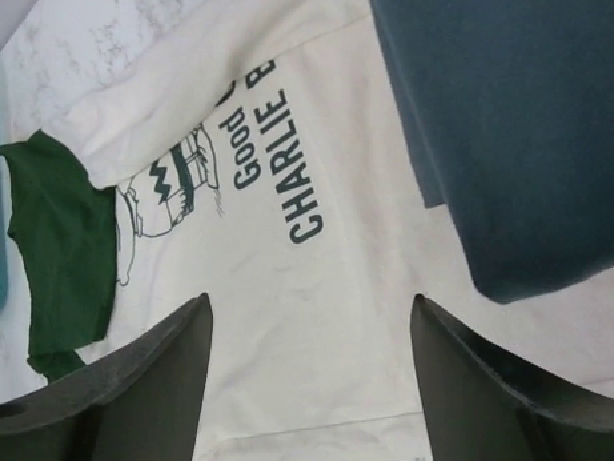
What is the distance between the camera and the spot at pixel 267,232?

365 millimetres.

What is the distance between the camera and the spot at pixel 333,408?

325 millimetres.

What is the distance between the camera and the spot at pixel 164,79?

423 millimetres.

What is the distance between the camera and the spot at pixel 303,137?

343 millimetres.

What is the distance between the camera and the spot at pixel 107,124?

491 millimetres.

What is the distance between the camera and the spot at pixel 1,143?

694 millimetres.

